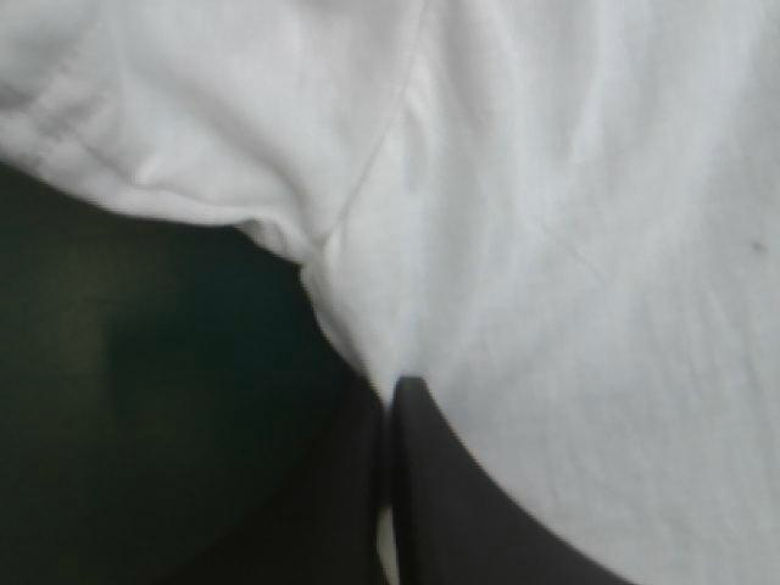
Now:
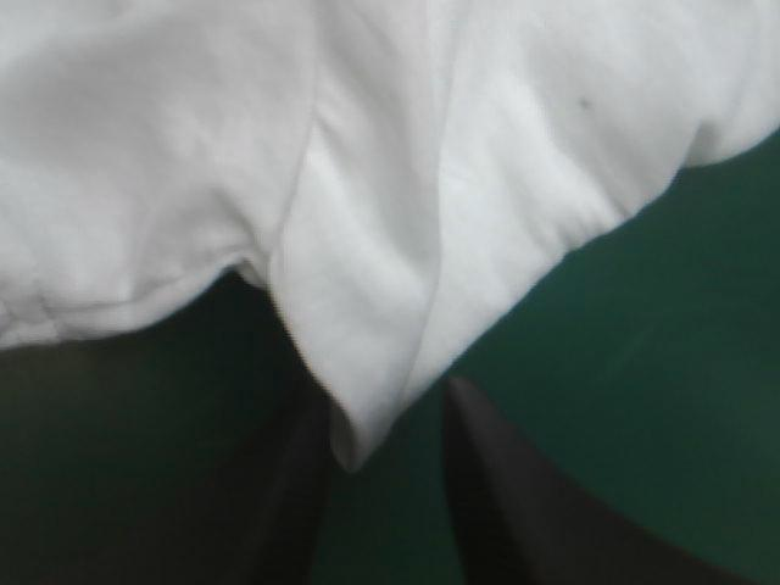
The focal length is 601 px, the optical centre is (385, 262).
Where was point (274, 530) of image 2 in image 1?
on the gripper
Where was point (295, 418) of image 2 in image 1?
on the gripper
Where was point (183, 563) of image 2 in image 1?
on the gripper
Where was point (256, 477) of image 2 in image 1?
on the gripper
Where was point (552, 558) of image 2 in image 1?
on the gripper
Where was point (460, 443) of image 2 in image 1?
on the gripper
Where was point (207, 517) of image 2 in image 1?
on the gripper
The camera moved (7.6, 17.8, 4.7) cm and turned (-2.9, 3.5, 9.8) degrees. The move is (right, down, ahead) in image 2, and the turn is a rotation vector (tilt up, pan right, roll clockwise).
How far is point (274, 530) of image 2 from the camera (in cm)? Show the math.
In image 1: it moves with the camera, so can't triangulate
Depth by eye ~ 6.9 cm
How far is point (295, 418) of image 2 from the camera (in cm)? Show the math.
In image 1: it moves with the camera, so can't triangulate
Depth by eye ~ 9.7 cm
